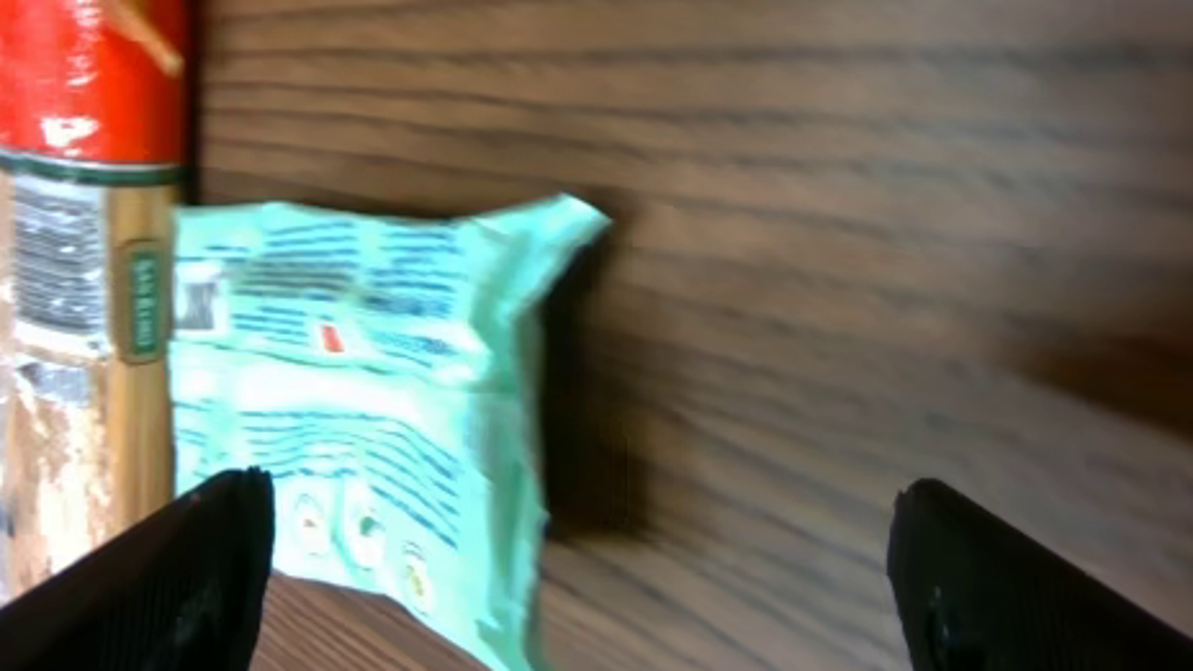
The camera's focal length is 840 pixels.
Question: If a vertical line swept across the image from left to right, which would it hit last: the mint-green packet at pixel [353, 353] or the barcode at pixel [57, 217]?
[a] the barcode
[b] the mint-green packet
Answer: b

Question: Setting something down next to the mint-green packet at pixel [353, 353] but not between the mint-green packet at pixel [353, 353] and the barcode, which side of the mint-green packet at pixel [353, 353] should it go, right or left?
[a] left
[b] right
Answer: b

